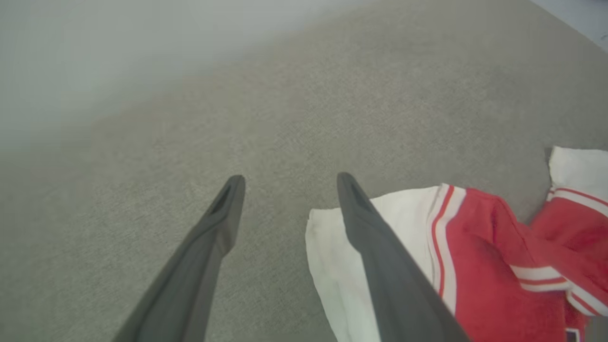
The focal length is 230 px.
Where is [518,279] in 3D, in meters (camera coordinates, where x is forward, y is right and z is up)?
(0.160, 0.155, -0.083)

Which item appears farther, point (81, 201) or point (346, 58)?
point (346, 58)

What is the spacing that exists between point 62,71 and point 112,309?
356mm

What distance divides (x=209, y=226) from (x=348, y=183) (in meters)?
0.054

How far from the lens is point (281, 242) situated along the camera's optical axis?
0.192m

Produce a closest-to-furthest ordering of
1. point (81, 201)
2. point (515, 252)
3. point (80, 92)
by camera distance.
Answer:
point (515, 252), point (81, 201), point (80, 92)

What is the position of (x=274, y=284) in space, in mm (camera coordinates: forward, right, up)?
(179, -22, -94)

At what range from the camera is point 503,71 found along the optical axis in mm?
295

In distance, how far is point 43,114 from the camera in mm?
348

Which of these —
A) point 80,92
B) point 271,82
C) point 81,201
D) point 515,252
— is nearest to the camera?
point 515,252

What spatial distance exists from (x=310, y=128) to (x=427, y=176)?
123mm

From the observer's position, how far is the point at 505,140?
0.244 meters

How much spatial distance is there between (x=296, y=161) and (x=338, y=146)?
46 millimetres

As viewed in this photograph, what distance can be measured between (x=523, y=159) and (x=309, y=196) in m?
0.229

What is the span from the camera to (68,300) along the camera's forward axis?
0.561ft

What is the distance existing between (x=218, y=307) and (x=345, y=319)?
94 millimetres

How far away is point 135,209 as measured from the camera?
0.204 metres

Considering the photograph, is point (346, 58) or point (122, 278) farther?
point (346, 58)

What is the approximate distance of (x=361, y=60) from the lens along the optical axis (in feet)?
0.968

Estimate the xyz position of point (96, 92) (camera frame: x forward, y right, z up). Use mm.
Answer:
(373, -341, 117)

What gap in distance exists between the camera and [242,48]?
1.537 feet

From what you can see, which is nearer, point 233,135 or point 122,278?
point 122,278

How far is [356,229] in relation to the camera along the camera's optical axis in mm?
79
